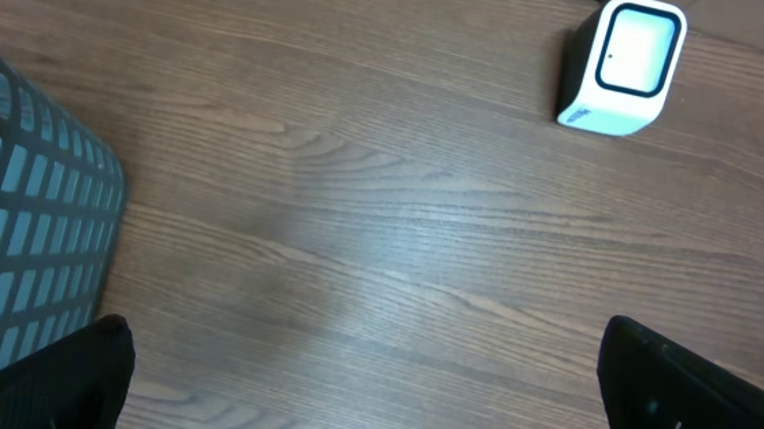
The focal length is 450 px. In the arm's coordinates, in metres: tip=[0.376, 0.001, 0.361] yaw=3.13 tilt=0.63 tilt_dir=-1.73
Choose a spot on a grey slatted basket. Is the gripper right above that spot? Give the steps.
Grey slatted basket: pixel (19, 174)
Spot straight below the gripper: (318, 277)
Offset right in the image ~ -0.175 m
Offset up in the image ~ 0.062 m
Image right, in the arm's axes = (cos(yaw), sin(yaw)) = (cos(3.13), sin(3.13)) = (-1.000, 0.012)
Image up, in the arm's axes = (-sin(yaw), cos(yaw)) = (-0.012, -1.000)
Move = offset right * image right + offset up * image up = -0.175 * (-1.000, 0.012) + 0.062 * (-0.012, -1.000) = (0.174, -0.064) m
Goal = tip + move = (0.376, 0.001) + (0.174, -0.064) = (0.550, -0.063) m
Distance to move = sqrt(0.174**2 + (-0.064)**2) = 0.185 m
Lined up (within 0.02 m)? 0.185 >= 0.02, so no
